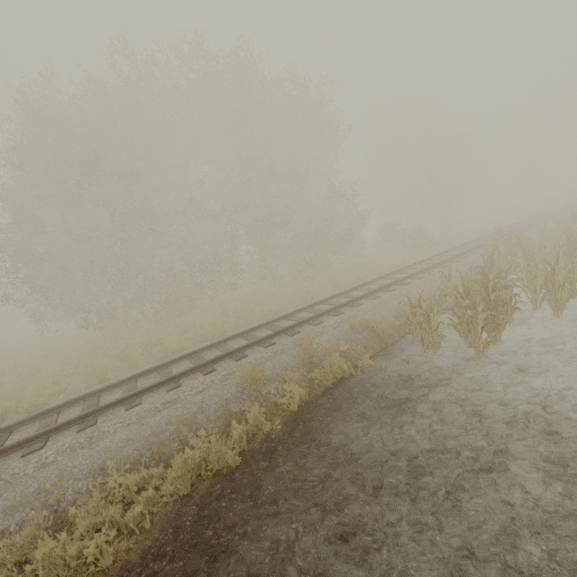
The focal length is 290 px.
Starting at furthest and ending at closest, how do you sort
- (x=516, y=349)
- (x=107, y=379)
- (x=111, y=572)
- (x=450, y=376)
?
(x=107, y=379) → (x=516, y=349) → (x=450, y=376) → (x=111, y=572)

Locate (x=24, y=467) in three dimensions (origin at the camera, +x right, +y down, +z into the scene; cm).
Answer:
(-533, 362, 583)

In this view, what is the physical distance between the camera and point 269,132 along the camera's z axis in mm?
22969

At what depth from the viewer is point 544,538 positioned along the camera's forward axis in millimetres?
3219

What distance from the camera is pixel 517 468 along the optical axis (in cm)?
409

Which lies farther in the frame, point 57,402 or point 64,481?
point 57,402

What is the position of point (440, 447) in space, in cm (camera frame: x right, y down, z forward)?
(249, 261, 473)

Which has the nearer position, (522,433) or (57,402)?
(522,433)

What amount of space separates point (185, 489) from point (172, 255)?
19189mm

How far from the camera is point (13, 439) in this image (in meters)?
7.04

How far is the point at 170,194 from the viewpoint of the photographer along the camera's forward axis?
21.1m

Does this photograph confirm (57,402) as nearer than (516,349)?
No

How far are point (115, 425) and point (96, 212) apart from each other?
1615 cm

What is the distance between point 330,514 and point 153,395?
5.45 meters

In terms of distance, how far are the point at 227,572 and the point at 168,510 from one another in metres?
1.65

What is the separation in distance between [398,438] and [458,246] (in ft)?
53.6

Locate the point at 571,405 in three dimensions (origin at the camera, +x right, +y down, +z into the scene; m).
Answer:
(4.87, 2.01, 4.97)

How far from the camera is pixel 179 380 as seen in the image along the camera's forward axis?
8.18 m

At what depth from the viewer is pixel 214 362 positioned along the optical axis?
28.2ft

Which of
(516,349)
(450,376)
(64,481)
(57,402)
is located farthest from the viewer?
(57,402)

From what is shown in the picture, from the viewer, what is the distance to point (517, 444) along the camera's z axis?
4.45 m

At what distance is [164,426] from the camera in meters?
6.29
